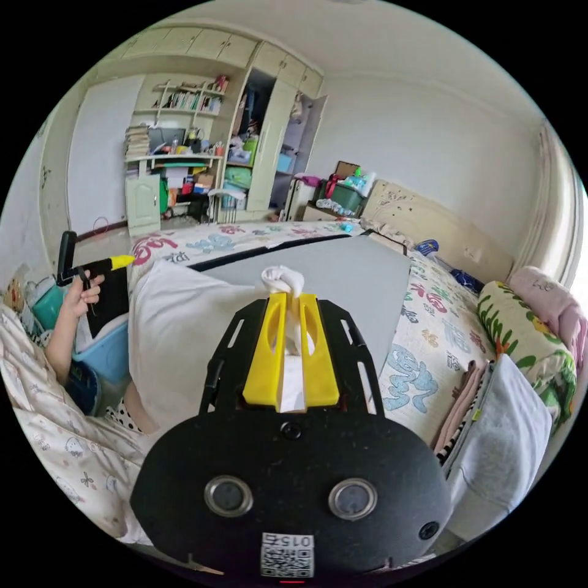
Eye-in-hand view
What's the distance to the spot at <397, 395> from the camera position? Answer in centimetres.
Roughly 37.3 centimetres from the viewpoint.
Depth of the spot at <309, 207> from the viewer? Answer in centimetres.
The spot at <309, 207> sits about 284.5 centimetres away.
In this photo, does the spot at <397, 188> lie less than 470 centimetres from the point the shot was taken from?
Yes.
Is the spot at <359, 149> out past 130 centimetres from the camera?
Yes.
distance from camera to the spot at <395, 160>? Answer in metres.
Close to 2.222 metres.
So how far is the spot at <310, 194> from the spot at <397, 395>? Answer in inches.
roughly 142.0 inches
